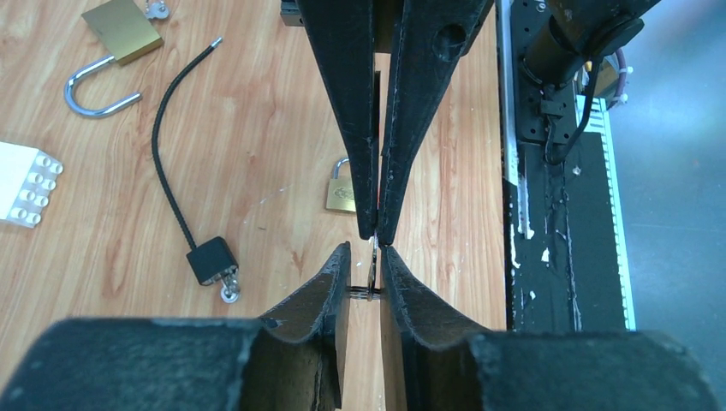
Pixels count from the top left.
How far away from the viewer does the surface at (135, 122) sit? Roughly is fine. Its depth is about 0.36 metres.
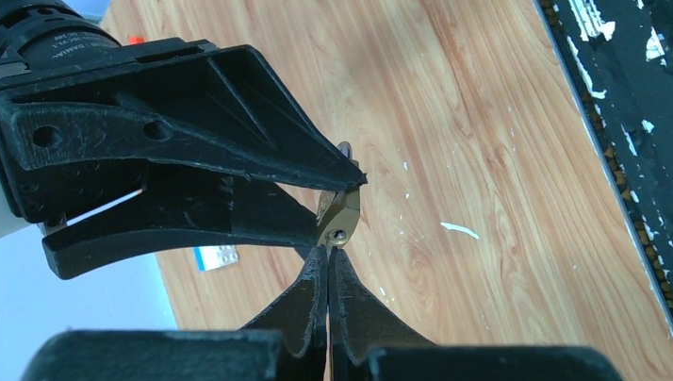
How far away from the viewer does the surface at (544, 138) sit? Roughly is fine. Its depth is about 0.28 metres.
